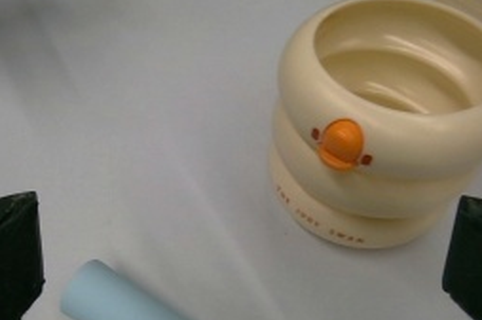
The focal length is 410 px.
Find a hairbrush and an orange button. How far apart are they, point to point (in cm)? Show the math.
Hairbrush: at (105, 302), depth ≈ 20.1 cm
Orange button: at (338, 146), depth ≈ 16.2 cm
Offset in the image plane ≈ 12.5 cm
Depth offset = 20.1 - 16.2 = 3.9 cm
Distance = √(offset in the image plane² + depth offset²) = √(12.5² + 3.9²) = 13.1 cm
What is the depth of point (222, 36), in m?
0.344
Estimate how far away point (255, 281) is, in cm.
22.2
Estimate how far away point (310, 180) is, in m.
0.196
